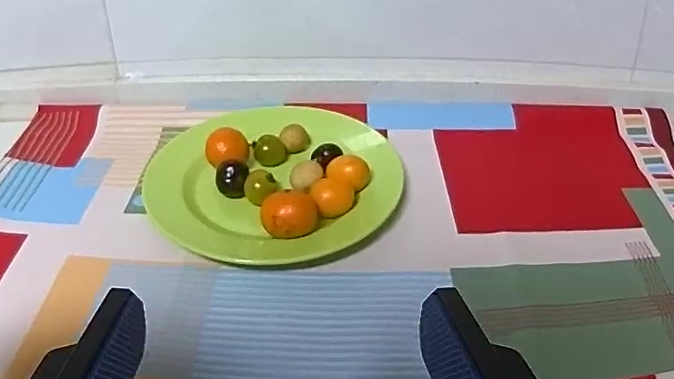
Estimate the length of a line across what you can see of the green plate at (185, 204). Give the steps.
Real size ≈ 21.7 cm
Edge pixels: (142, 197), (404, 176)
Size in pixels = √((404 - 142)² + (197 - 176)²) = 263 px
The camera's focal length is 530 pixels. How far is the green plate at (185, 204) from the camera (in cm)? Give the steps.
Depth = focal length × real size / size in pixels = 530 × 21.7 / 263 = 43.7 cm
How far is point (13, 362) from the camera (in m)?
0.308
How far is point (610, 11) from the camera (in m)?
0.476
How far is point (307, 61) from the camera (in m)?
0.549
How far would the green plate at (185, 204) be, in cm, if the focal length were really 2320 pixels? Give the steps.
Depth = focal length × real size / size in pixels = 2320 × 21.7 / 263 = 191.4 cm
